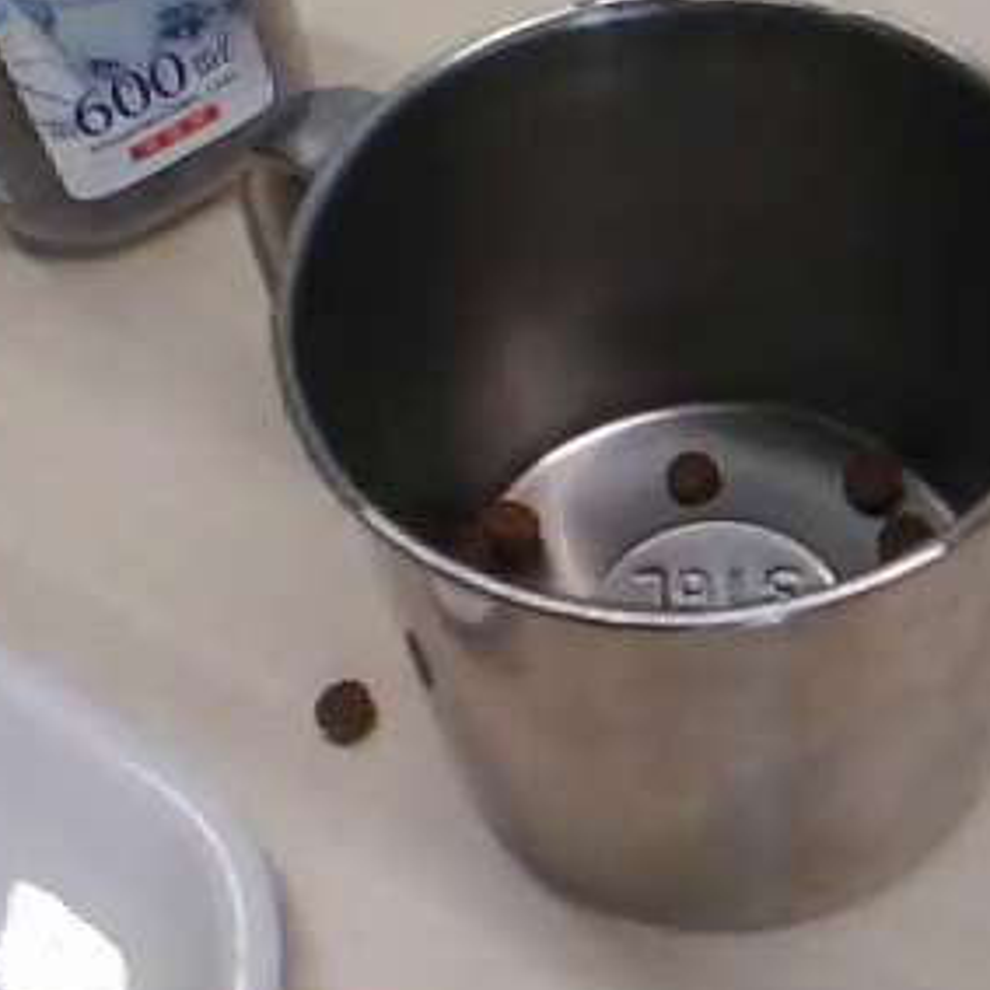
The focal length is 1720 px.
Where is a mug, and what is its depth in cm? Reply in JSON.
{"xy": [722, 281], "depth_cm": 22.4}
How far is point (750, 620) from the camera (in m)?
0.14
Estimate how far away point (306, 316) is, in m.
0.18
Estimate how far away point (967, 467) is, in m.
0.22
